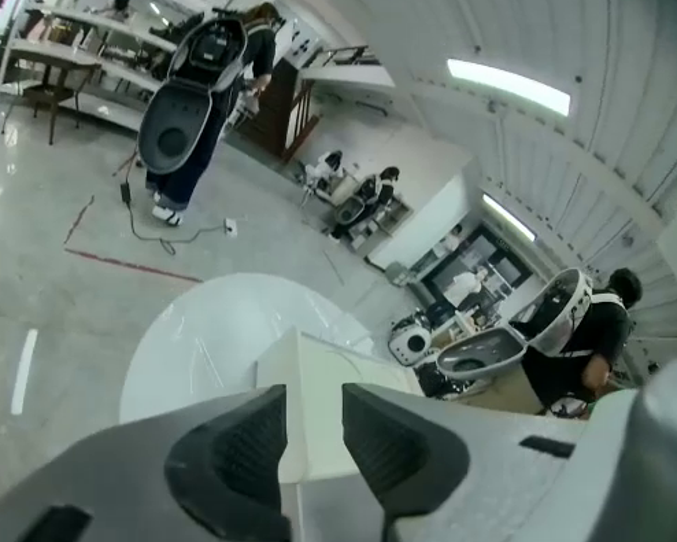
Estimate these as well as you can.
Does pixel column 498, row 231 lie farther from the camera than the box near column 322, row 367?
yes
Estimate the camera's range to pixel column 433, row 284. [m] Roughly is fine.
Measured from the camera, pixel column 433, row 284 is 5.2 m away.
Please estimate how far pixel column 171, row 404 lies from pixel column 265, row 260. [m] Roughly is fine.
The real-world distance between pixel column 171, row 404 and pixel column 265, row 260 is approximately 1.6 m.
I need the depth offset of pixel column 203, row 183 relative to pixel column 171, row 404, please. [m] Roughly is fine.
From the viewpoint, pixel column 203, row 183 is farther than pixel column 171, row 404 by approximately 1.6 m.
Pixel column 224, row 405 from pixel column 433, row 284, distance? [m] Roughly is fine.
The segment joining pixel column 224, row 405 and pixel column 433, row 284 has a length of 5.7 m.
